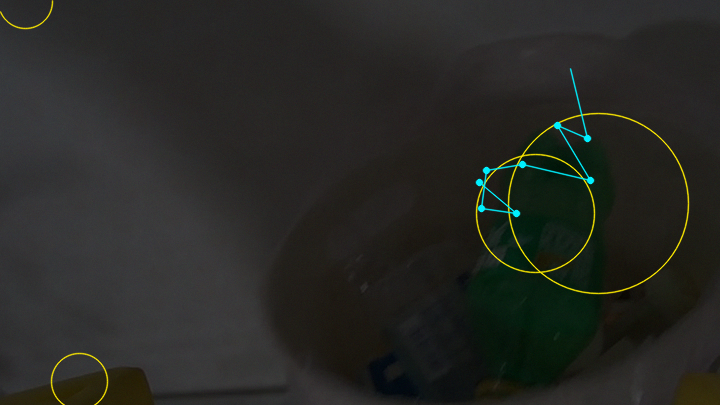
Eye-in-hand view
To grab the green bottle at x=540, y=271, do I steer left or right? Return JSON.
{"answer": "right"}
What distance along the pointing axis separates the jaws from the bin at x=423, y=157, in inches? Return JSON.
{"answer_in": 12.3}
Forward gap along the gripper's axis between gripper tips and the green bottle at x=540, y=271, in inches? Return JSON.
{"answer_in": 5.4}
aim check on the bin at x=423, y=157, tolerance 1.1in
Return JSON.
{"answer": false}
